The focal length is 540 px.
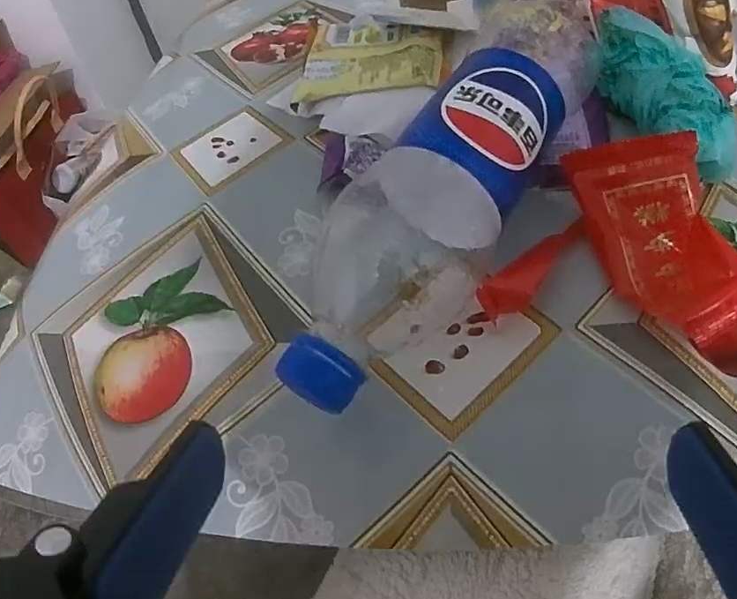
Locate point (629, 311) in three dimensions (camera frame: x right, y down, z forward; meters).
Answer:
(0.115, 0.006, 0.220)

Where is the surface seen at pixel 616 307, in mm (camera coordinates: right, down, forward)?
(110, 4, 223)

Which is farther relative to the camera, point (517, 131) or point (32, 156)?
point (32, 156)

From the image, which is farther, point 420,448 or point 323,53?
point 323,53

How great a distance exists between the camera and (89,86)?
1.214 meters

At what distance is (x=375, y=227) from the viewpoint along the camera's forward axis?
217 mm

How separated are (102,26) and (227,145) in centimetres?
123.3

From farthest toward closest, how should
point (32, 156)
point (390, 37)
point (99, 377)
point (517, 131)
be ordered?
1. point (32, 156)
2. point (390, 37)
3. point (99, 377)
4. point (517, 131)

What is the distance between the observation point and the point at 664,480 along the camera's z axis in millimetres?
176

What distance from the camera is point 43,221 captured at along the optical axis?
43.18 inches

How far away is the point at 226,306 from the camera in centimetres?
27.4

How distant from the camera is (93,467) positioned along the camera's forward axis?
23.3 cm

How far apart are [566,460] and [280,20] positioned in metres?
0.459

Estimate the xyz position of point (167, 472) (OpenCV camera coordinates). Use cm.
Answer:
(-3.7, 3.1, 9.0)

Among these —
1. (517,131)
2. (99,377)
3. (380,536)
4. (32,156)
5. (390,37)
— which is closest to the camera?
(380,536)

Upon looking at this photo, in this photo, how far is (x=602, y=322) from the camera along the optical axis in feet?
0.725

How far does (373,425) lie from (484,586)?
8.6 centimetres

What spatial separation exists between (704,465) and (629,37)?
0.281 metres

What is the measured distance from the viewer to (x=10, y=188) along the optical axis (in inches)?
38.85

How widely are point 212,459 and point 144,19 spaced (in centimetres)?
161.0

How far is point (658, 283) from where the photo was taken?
21.2 cm

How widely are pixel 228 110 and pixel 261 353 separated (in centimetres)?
22.0
